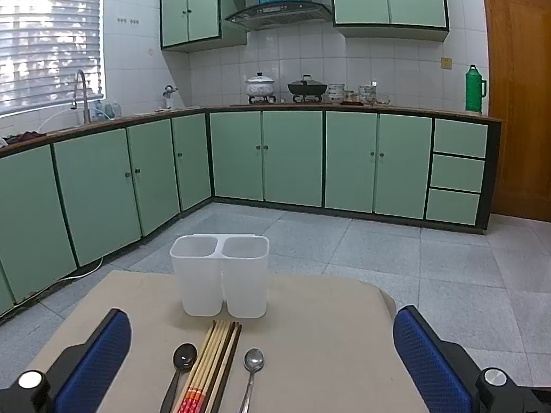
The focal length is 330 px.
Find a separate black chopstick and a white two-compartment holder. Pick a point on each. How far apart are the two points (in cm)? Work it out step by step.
Separate black chopstick: pixel (215, 407), depth: about 35.1 cm
White two-compartment holder: pixel (215, 267), depth: about 48.7 cm
Offset across the image: about 15.8 cm
Depth offset = 48.7 - 35.1 = 13.6 cm
Total distance = sqrt(offset across the image^2 + depth offset^2) = sqrt(15.8^2 + 13.6^2) = 20.8 cm
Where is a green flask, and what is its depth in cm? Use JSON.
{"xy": [476, 84], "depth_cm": 174.1}
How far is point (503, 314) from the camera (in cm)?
113.2
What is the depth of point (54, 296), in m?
1.407
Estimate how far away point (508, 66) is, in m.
1.834
